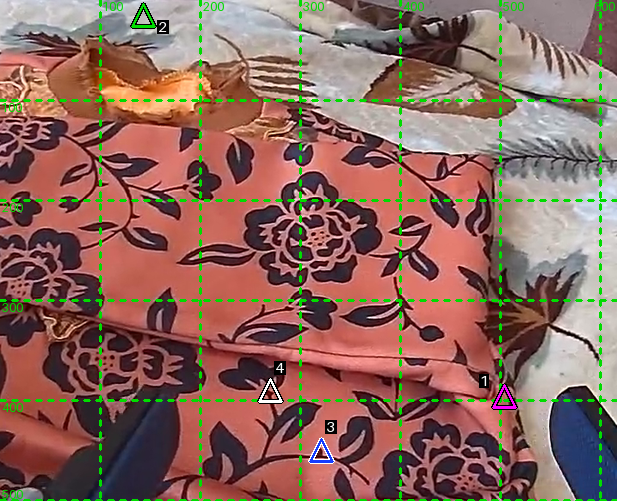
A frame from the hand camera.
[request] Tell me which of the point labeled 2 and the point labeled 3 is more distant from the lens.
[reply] point labeled 2
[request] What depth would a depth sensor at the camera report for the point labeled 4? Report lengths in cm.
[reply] 23.3
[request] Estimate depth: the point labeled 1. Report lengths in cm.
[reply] 23.8
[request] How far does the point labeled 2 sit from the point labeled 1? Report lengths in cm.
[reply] 42.5
